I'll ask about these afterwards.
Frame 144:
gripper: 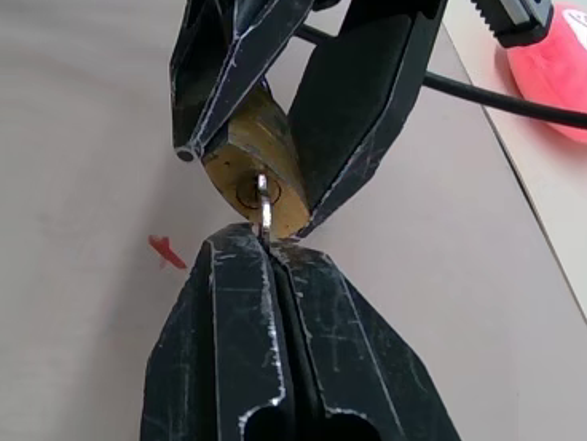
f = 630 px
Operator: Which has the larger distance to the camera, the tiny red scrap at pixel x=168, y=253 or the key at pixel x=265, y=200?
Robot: The tiny red scrap.
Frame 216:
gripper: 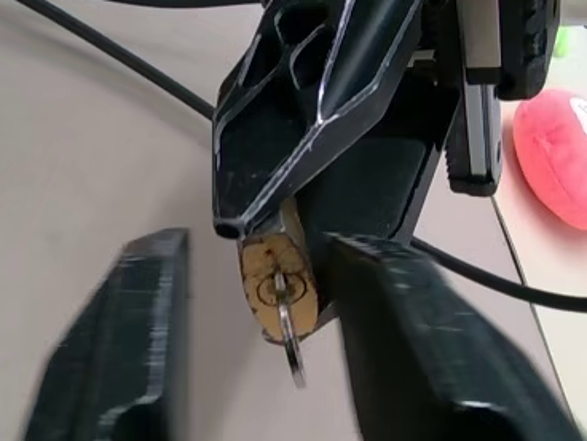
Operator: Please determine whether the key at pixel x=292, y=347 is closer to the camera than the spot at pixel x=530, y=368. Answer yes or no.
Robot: No.
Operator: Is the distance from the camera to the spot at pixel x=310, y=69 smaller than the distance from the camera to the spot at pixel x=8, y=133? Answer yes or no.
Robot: Yes.
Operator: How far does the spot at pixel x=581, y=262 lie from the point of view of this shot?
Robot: 0.40 m.
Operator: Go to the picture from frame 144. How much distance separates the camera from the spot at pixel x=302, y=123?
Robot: 0.14 m.
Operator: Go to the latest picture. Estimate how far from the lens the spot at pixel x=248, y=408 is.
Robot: 0.20 m.
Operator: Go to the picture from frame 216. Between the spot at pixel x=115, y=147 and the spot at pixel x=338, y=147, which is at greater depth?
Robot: The spot at pixel x=115, y=147.
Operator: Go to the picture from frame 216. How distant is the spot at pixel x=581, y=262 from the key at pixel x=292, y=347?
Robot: 0.33 m.
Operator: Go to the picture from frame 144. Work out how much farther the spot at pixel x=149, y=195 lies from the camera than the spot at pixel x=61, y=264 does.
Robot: 0.03 m.
